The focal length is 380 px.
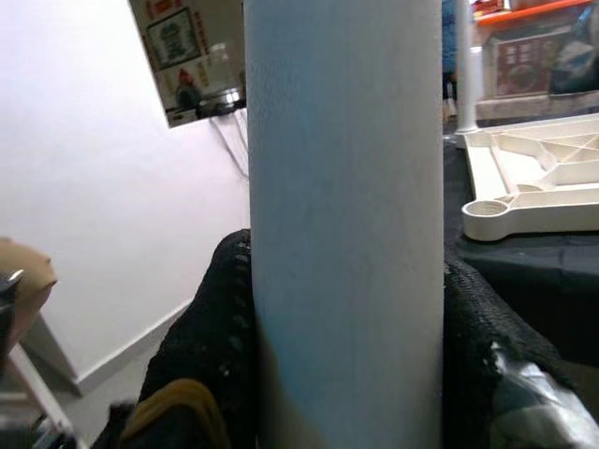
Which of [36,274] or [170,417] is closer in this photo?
[170,417]

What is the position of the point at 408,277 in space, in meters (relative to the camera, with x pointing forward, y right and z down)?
(0.060, 0.017, 0.009)

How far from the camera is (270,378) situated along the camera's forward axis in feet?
0.212

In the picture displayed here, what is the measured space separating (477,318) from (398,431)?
2.3cm

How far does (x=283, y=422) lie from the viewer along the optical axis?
0.211 ft

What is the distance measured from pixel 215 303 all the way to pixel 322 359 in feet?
0.066

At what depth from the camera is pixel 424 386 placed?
0.063m

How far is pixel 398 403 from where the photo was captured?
0.062 m

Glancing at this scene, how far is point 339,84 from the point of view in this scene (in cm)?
5.6

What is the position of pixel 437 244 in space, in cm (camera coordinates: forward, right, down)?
(6.4, 2.3, 0.4)

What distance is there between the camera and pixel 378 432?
0.062m

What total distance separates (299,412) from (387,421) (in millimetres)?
14

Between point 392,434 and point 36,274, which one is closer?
point 392,434

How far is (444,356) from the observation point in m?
0.067

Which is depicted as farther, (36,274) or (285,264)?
(36,274)

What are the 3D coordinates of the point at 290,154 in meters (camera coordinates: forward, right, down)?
(0.058, -0.002, -0.010)

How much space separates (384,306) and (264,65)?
4.2 cm

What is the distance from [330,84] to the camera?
2.19 inches

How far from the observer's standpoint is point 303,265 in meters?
0.059

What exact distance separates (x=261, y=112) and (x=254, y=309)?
0.034 m
